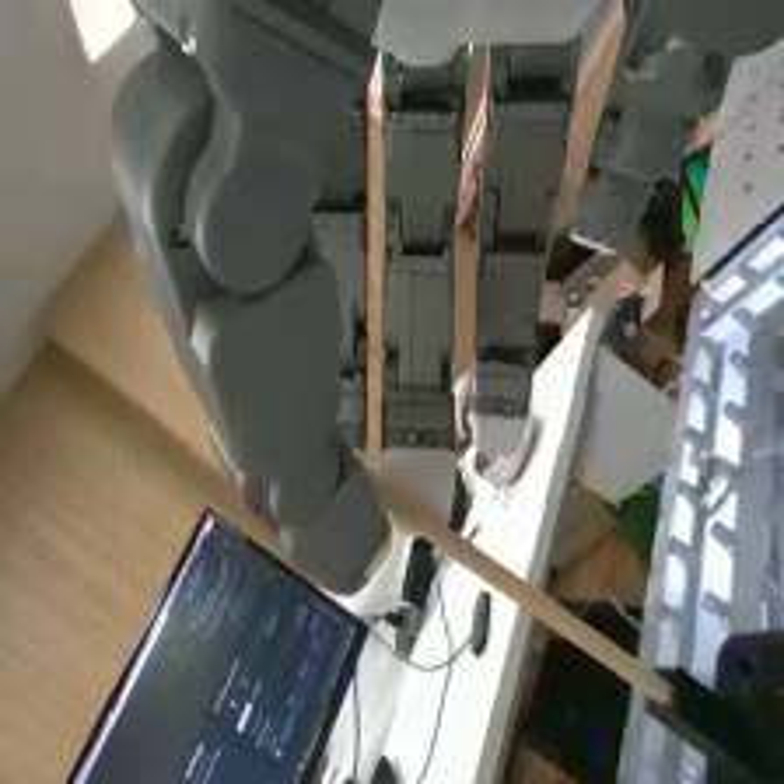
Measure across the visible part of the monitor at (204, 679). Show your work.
Actual size: about 32.3 cm
Endpoints: (140, 647), (324, 741)
Size in pixels = sqrt((324 - 140)^2 + (741 - 647)^2) = 207 px
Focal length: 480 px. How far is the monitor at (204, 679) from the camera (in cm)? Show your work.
Distance from the camera = focal length * actual size / size in pixels = 480 * 32.3 / 207 = 74.9 cm
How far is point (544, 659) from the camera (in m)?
0.926
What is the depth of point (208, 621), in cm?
79.5
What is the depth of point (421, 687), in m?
0.698
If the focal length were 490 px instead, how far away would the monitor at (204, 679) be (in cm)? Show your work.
Distance from the camera = focal length * actual size / size in pixels = 490 * 32.3 / 207 = 76.5 cm
